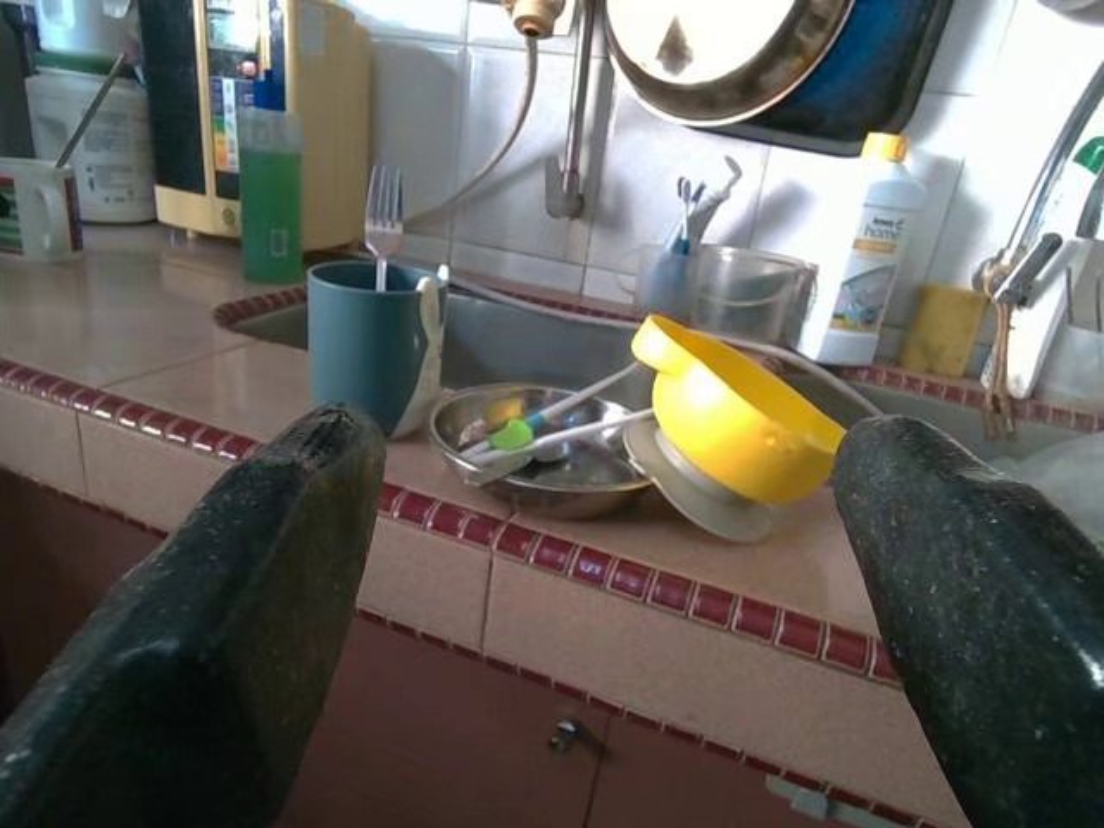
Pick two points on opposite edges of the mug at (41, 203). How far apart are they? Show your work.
Physical span ≈ 9.4 cm
Endpoints: (41, 161), (41, 259)
Span in the image = 259 - 161 = 98 px
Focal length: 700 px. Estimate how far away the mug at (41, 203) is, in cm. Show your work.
Depth = focal length · physical span / span in the image = 700 · 9.4 / 98 = 67.1 cm
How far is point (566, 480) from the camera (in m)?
0.393
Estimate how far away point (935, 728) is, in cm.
7.5
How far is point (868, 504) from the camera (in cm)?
9.0
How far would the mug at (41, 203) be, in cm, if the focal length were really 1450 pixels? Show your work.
Depth = focal length · physical span / span in the image = 1450 · 9.4 / 98 = 139.1 cm
